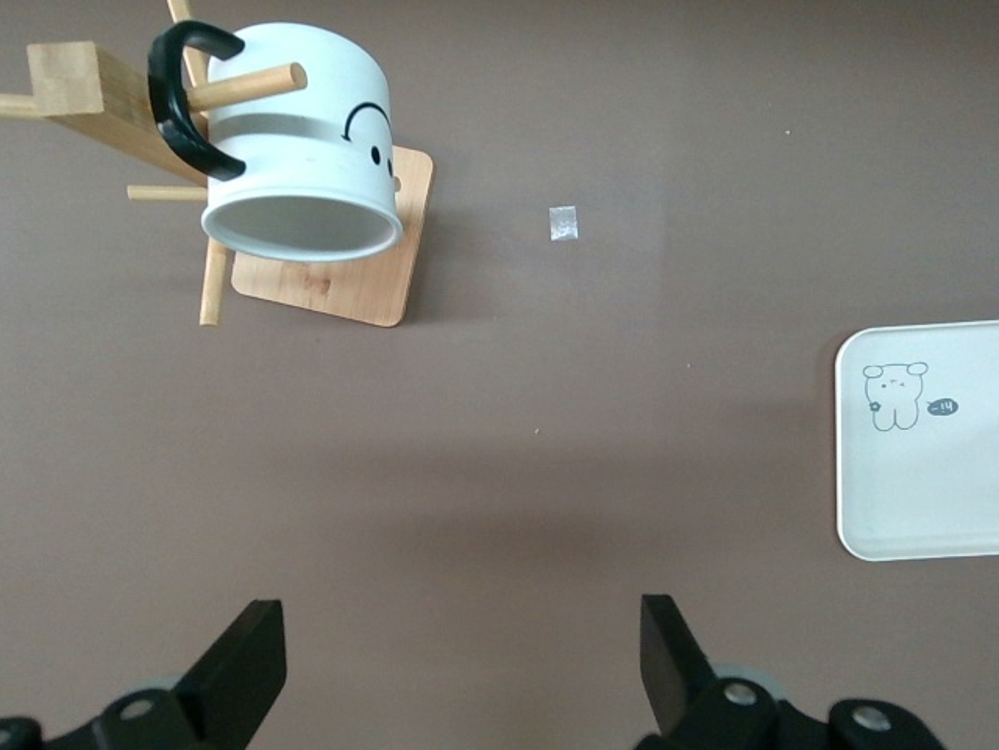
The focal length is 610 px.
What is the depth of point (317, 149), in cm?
26.8
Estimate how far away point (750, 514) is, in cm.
57.3
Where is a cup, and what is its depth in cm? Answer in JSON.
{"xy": [297, 163], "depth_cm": 26.4}
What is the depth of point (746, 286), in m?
0.555
